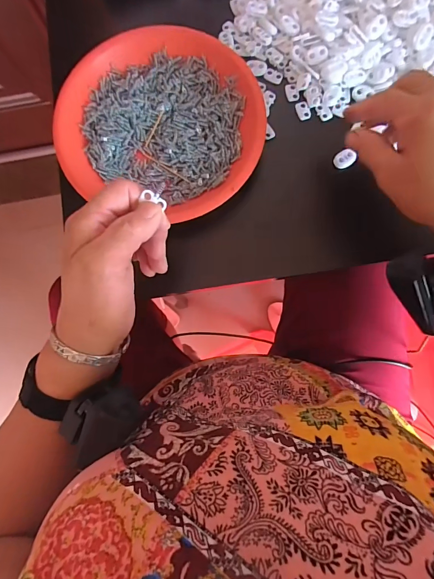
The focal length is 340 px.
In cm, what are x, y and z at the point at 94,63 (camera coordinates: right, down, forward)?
(-12.0, -22.0, 33.1)

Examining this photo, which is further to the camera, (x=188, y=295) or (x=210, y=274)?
(x=188, y=295)

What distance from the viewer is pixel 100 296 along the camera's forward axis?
0.21 m

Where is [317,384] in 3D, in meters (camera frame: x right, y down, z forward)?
(0.093, 0.088, 0.314)

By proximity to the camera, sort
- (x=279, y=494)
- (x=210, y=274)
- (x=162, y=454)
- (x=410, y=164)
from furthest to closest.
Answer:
(x=210, y=274), (x=410, y=164), (x=162, y=454), (x=279, y=494)

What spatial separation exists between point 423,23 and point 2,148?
4.930 ft

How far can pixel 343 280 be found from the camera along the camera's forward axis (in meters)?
0.39

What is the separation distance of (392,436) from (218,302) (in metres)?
0.86

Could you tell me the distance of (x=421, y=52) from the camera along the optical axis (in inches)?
12.79

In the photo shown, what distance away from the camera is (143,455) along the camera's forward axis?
21.3 cm

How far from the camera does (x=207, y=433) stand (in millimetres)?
229

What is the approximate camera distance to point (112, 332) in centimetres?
23.1

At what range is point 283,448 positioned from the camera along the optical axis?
204 millimetres

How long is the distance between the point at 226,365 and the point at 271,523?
18.5 centimetres

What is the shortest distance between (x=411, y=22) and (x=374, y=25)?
33 millimetres

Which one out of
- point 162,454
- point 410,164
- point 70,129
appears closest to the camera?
point 162,454

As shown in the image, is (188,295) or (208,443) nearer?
(208,443)

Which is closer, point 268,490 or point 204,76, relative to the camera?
point 268,490

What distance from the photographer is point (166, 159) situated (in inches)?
13.07

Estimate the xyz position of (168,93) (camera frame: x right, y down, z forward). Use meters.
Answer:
(-0.048, -0.194, 0.337)

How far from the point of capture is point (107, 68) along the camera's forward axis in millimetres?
337

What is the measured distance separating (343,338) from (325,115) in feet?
0.80

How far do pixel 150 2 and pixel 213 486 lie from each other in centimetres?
49.2
